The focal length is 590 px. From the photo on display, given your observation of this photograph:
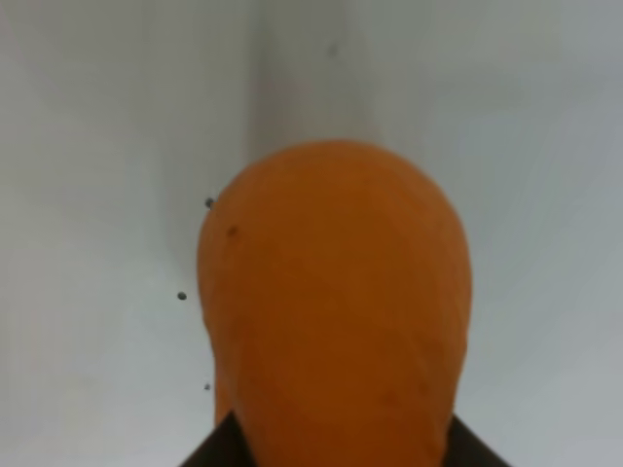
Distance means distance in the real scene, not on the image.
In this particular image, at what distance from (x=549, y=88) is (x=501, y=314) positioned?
0.236 ft

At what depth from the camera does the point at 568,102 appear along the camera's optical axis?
167mm

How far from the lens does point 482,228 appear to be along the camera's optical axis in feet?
0.59

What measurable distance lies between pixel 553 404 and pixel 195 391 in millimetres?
122

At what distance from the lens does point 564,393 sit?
0.20 m

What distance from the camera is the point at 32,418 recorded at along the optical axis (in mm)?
190

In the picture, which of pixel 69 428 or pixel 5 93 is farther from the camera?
pixel 69 428

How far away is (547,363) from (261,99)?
0.423ft

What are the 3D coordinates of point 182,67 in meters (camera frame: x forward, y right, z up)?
(0.153, -0.034, 0.043)

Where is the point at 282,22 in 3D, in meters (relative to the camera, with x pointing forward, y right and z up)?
(0.151, -0.008, 0.054)

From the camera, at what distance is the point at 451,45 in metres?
0.16

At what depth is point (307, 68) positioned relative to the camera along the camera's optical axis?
15.6 cm

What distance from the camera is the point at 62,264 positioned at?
172mm

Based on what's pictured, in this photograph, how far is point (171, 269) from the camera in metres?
0.18

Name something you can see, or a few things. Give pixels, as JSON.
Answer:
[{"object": "orange", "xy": [336, 303]}]

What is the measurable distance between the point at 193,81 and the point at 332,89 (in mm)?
37
